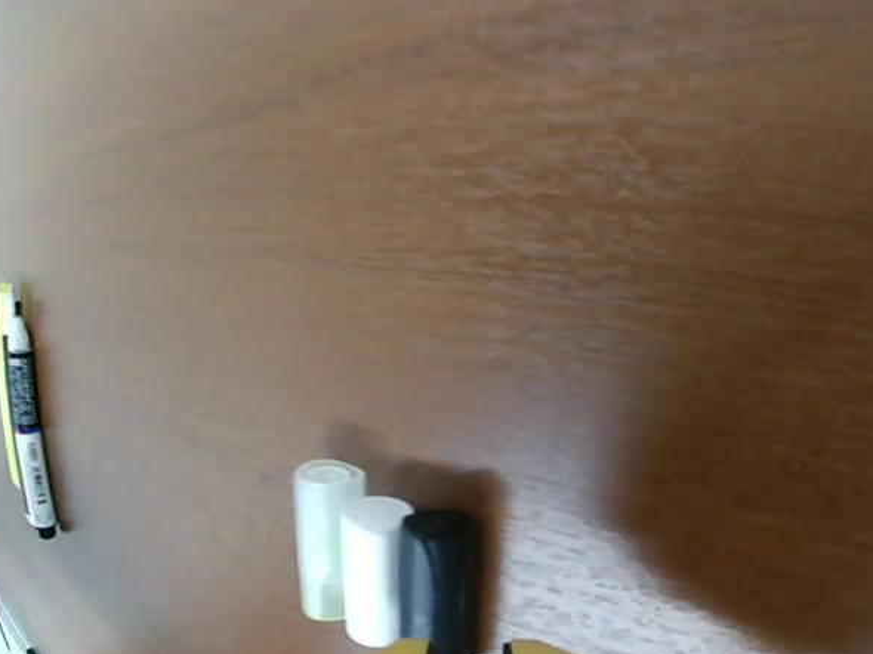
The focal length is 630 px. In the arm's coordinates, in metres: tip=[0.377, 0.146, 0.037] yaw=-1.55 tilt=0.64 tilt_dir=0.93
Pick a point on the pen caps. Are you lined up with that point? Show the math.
Pen caps: pixel (376, 567)
Spot straight below the gripper: (570, 581)
Error right in the picture: about -0.036 m
Error up in the picture: about 0.001 m
Picture right, in the arm's axes = (cos(yaw), sin(yaw)) = (cos(-1.55), sin(-1.55)) = (0.021, -1.000)
Picture up, in the arm's axes = (-sin(yaw), cos(yaw)) = (1.000, 0.021)
Move = error right * picture right + error up * picture up = -0.036 * (0.021, -1.000) + 0.001 * (1.000, 0.021) = (0.000, 0.036) m
Goal = tip + move = (0.377, 0.146) + (0.000, 0.036) = (0.377, 0.182) m
Length of the move = sqrt(0.000^2 + 0.036^2) = 0.036 m
Lined up (within 0.02 m)? 0.036 >= 0.02, so no
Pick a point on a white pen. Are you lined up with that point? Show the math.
White pen: pixel (28, 429)
Spot straight below the gripper: (570, 581)
Error right in the picture: about -0.296 m
Error up in the picture: about -0.014 m (as if seen from straight overhead; perspective puts the point's pixel above the landing spot)
Picture right, in the arm's axes = (cos(yaw), sin(yaw)) = (cos(-1.55), sin(-1.55)) = (0.021, -1.000)
Picture up, in the arm's axes = (-sin(yaw), cos(yaw)) = (1.000, 0.021)
Move = error right * picture right + error up * picture up = -0.296 * (0.021, -1.000) + (-0.014) * (1.000, 0.021) = (-0.020, 0.296) m
Goal = tip + move = (0.377, 0.146) + (-0.020, 0.296) = (0.357, 0.442) m
Length of the move = sqrt((-0.020)^2 + 0.296^2) = 0.297 m
Lined up (within 0.02 m)? 0.297 >= 0.02, so no
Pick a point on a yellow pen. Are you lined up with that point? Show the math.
Yellow pen: pixel (3, 363)
Spot straight below the gripper: (570, 581)
Error right in the picture: about -0.316 m
Error up in the picture: about 0.021 m
Picture right, in the arm's axes = (cos(yaw), sin(yaw)) = (cos(-1.55), sin(-1.55)) = (0.021, -1.000)
Picture up, in the arm's axes = (-sin(yaw), cos(yaw)) = (1.000, 0.021)
Move = error right * picture right + error up * picture up = -0.316 * (0.021, -1.000) + 0.021 * (1.000, 0.021) = (0.014, 0.316) m
Goal = tip + move = (0.377, 0.146) + (0.014, 0.316) = (0.391, 0.462) m
Length of the move = sqrt(0.014^2 + 0.316^2) = 0.316 m
Lined up (within 0.02 m)? 0.316 >= 0.02, so no
